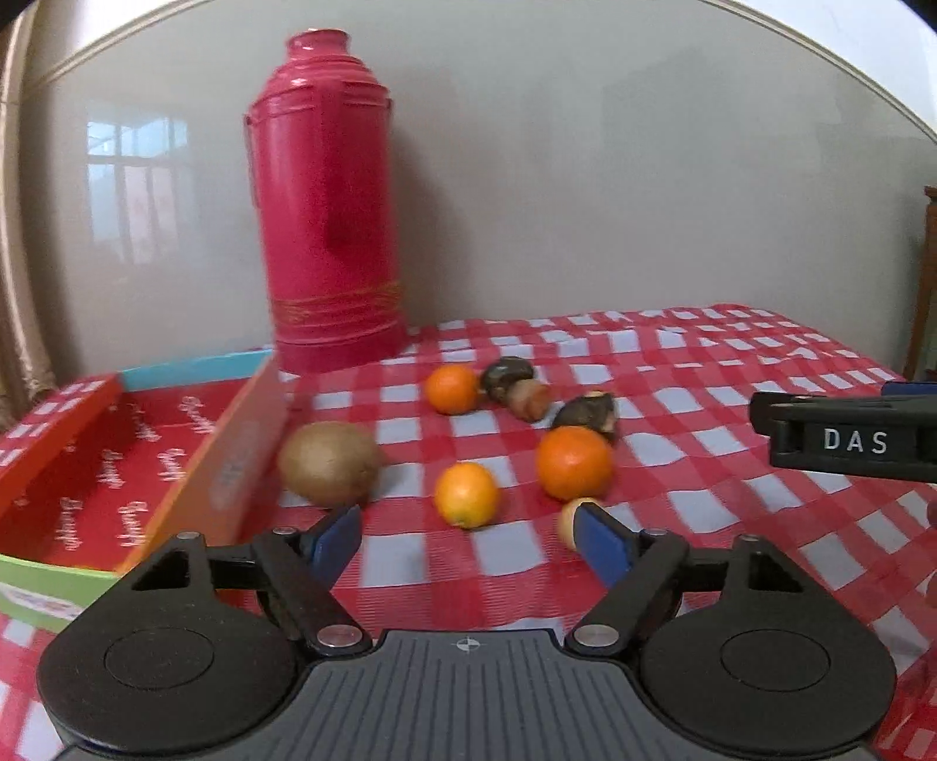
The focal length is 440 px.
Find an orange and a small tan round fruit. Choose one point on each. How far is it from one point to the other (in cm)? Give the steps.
Orange: at (574, 458), depth ≈ 22.1 cm
Small tan round fruit: at (329, 463), depth ≈ 22.3 cm
Gap in the image plane ≈ 12.8 cm
Depth gap = 22.3 − 22.1 = 0.2 cm
Distance = √(gap in the image plane² + depth gap²) = √(12.8² + 0.2²) = 12.8 cm
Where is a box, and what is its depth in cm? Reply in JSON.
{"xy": [132, 458], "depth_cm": 28.1}
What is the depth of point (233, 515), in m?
0.213
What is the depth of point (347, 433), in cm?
23.8
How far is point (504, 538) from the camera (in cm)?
21.4
